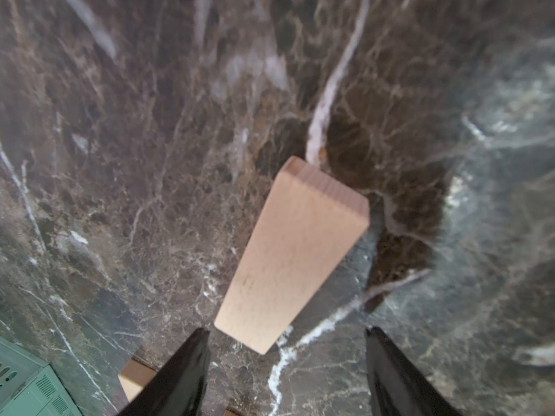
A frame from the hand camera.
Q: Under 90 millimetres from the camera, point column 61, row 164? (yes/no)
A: No
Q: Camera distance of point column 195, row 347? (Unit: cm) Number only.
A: 8.2
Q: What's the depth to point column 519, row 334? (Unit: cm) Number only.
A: 8.2
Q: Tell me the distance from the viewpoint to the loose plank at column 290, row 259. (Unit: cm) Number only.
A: 7.7
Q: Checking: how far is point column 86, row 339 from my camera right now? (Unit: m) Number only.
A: 0.237
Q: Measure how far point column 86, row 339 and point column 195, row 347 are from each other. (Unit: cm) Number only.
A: 23.5
